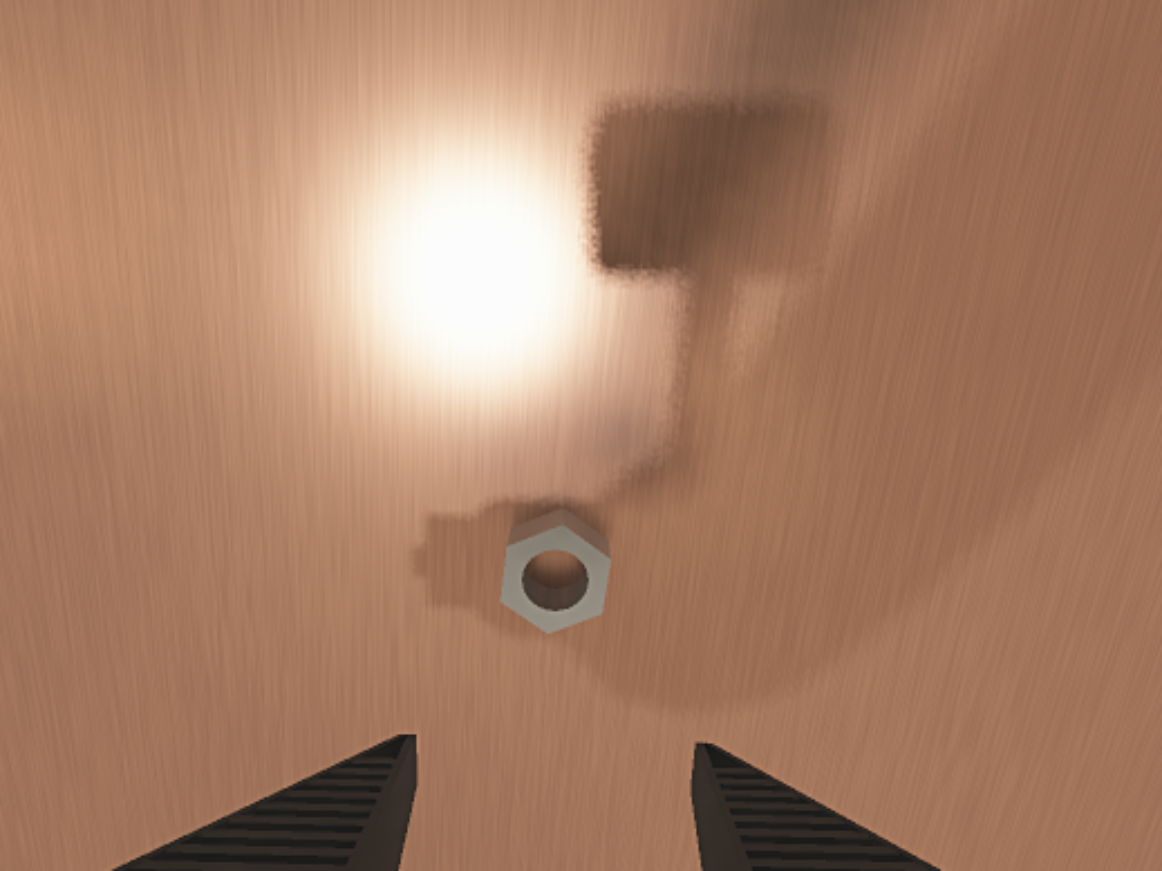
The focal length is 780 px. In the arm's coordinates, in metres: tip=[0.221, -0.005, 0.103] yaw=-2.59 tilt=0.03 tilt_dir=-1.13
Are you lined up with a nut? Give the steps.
Nut: at (547, 598)
Going straight down, the gripper lands at: (562, 550)
Offset right in the picture ≈ -0.004 m
Offset up in the picture ≈ -0.013 m
Picture right, in the arm's axes = (cos(yaw), sin(yaw)) = (cos(-2.59), sin(-2.59)) = (-0.852, -0.524)
Picture up, in the arm's axes = (-sin(yaw), cos(yaw)) = (0.524, -0.852)
Move = offset right · picture right + offset up · picture up = -0.004 · (-0.852, -0.524) + (-0.013) · (0.524, -0.852) = (-0.003, 0.013) m
Target = tip + move = (0.221, -0.005) + (-0.003, 0.013) = (0.218, 0.008) m
Distance to move = √((-0.003)² + 0.013²) = 0.013 m
Lined up (within 0.02 m)? 0.013 < 0.02, so yes
